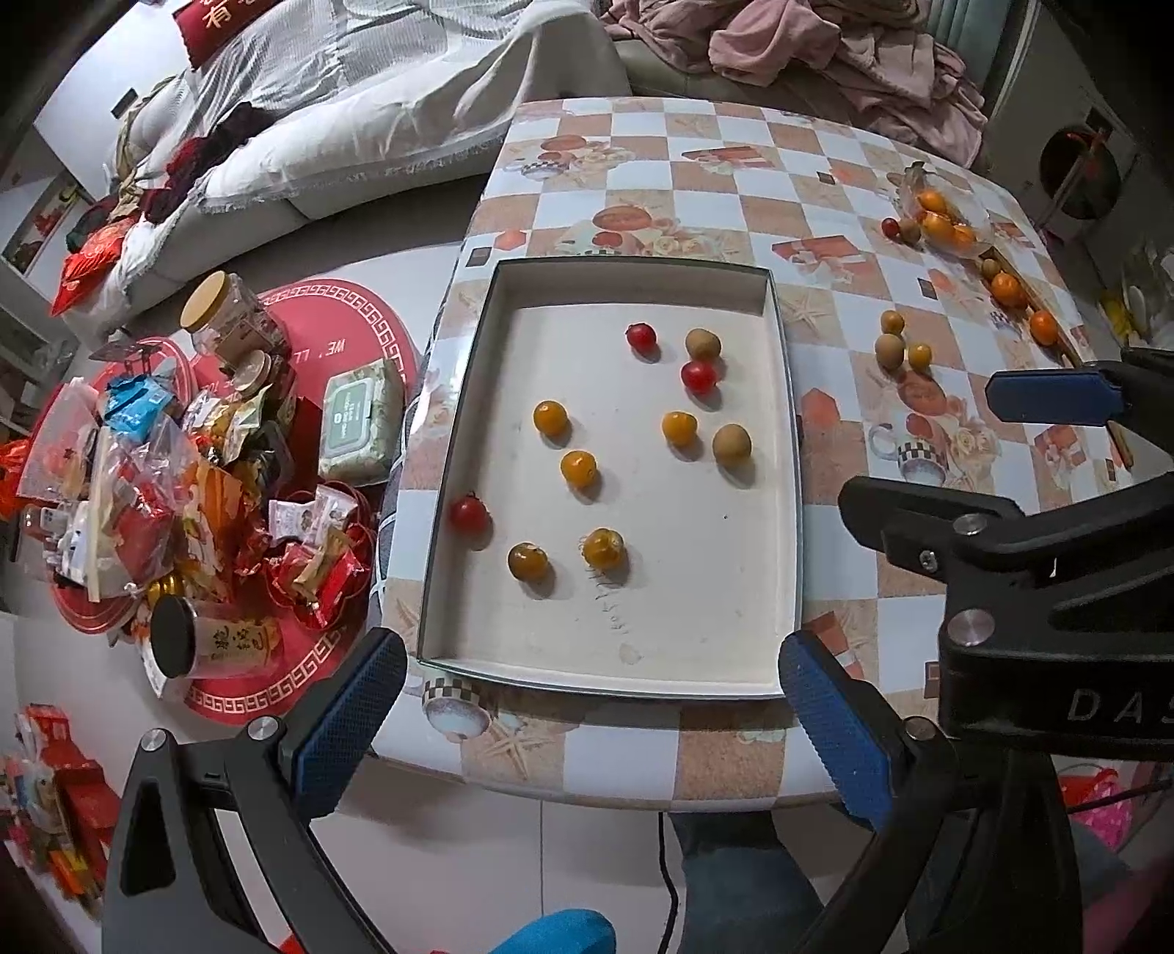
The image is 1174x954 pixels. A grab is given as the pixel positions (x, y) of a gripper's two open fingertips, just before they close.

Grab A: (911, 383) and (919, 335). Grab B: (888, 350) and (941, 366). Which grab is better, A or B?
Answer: A

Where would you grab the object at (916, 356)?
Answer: [[916, 380], [919, 341]]

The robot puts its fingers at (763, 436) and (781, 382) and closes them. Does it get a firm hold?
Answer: No

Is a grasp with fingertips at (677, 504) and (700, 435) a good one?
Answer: No

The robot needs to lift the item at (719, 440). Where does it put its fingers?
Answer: [[700, 462], [756, 440]]

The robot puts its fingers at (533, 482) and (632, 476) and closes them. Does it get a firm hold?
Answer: Yes

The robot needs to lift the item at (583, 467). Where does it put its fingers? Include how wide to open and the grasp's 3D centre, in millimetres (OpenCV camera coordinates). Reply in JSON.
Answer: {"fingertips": [[550, 484], [613, 464]], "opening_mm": 42, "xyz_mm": [-6, -17, 283]}

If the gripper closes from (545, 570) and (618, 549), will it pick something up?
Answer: No

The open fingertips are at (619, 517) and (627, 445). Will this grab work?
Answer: No

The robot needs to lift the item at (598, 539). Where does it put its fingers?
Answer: [[568, 564], [640, 538]]

